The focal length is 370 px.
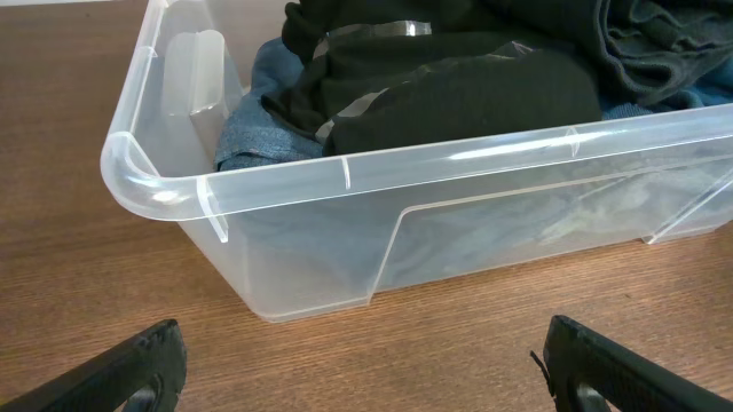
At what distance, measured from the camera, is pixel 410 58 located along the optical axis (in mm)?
190

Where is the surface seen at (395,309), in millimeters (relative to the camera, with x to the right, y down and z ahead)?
(17, 63, 229)

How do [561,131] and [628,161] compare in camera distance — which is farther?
[628,161]

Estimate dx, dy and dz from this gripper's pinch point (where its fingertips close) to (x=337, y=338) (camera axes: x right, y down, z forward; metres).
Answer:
(-0.017, 0.043, 0.121)

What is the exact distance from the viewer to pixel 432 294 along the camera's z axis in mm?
236

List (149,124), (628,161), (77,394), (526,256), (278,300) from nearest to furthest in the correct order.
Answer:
(77,394), (149,124), (628,161), (278,300), (526,256)

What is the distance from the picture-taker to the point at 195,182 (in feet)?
0.36

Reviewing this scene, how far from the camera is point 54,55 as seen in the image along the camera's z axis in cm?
40.2

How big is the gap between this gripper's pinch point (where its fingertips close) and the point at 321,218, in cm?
5.6

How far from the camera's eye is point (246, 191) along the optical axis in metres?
0.11

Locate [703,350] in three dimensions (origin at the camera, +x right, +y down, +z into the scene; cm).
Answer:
(19.8, 8.5, 21.8)

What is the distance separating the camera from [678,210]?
23.3cm

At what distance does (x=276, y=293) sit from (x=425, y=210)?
3.49 inches

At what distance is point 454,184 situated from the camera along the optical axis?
0.15 meters

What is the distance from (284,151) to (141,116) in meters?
0.06

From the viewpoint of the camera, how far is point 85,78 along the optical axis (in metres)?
0.38

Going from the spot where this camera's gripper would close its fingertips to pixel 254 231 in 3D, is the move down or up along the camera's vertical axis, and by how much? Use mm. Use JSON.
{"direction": "up", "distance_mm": 25}

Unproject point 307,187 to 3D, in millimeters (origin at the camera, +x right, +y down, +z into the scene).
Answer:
(-19, -6, 116)

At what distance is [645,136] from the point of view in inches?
5.26

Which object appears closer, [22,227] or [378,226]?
[378,226]

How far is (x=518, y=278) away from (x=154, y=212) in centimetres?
21.7

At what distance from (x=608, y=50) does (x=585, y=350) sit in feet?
0.48

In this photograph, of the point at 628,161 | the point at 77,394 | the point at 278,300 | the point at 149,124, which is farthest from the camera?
the point at 278,300

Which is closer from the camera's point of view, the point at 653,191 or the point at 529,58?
the point at 529,58

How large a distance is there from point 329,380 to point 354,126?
13.8 cm

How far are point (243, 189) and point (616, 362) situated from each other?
0.330 feet

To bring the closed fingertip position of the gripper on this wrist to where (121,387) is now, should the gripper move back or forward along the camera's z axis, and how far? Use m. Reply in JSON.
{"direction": "back", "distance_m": 0.024}
